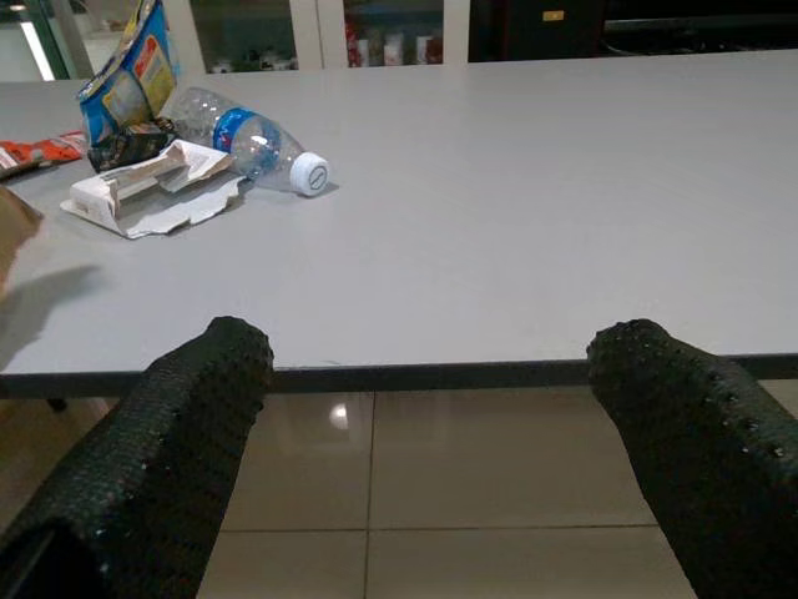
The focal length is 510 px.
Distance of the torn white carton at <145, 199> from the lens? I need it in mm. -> 370 mm
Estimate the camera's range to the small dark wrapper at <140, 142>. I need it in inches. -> 16.4 in
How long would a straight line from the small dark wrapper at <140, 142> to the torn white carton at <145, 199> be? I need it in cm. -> 7.9 cm
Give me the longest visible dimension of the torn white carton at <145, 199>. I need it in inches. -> 4.2 in
